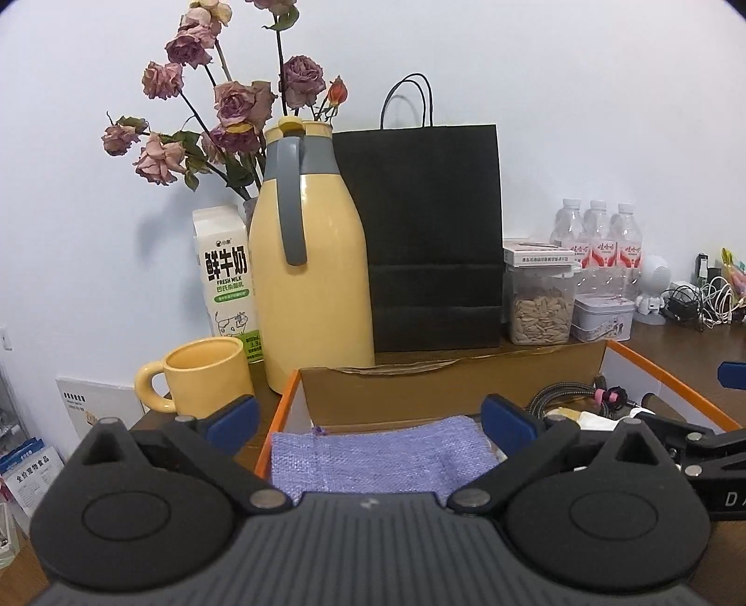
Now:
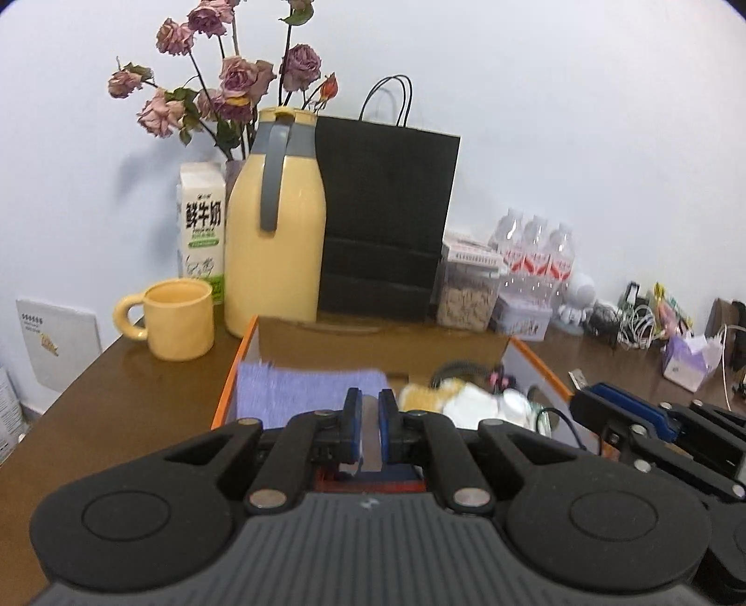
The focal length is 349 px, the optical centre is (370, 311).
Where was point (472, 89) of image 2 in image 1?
[491, 77]
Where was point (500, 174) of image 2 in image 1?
[544, 163]
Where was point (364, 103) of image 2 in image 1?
[381, 114]
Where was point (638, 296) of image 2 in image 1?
[709, 268]
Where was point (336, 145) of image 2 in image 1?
[360, 158]
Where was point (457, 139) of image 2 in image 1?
[493, 127]
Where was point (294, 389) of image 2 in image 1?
[353, 461]
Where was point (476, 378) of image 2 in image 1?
[577, 398]
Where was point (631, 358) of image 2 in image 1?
[714, 338]
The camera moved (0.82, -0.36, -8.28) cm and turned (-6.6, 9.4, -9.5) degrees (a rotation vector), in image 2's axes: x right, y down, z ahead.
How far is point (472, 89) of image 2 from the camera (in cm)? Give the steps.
Match in image 1: (491, 77)
Lens distortion: too large to triangulate
Depth: about 55.3 cm
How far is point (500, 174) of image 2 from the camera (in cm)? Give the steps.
Match in image 1: (544, 163)
Lens distortion: too large to triangulate
Depth: about 62.3 cm
